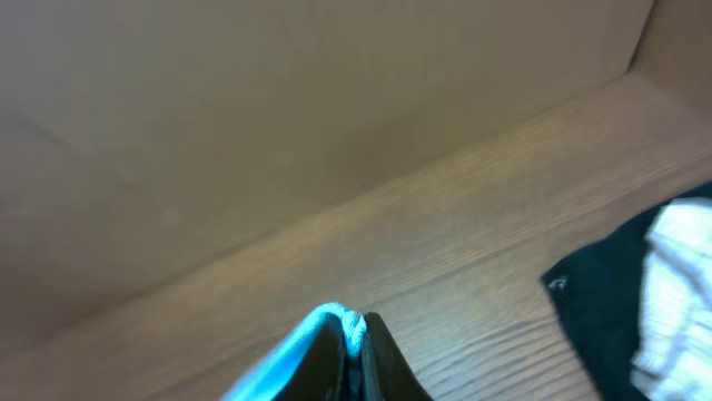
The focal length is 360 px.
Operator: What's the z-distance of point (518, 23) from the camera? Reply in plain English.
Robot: From the lens, point (518, 23) is about 40.3 cm away.
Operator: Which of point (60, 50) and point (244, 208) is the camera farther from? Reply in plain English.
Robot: Seen from the camera, of point (60, 50) and point (244, 208) the further one is point (244, 208).
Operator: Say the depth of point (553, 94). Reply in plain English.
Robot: Measured from the camera, point (553, 94) is 51.2 cm away.
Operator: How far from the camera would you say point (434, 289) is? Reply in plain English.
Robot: Point (434, 289) has a depth from the camera of 43.8 cm.
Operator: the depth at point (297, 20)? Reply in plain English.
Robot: By my estimate, point (297, 20) is 32.6 cm from the camera.
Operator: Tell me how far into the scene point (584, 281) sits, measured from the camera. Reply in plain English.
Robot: Looking through the camera, point (584, 281) is about 37.0 cm away.
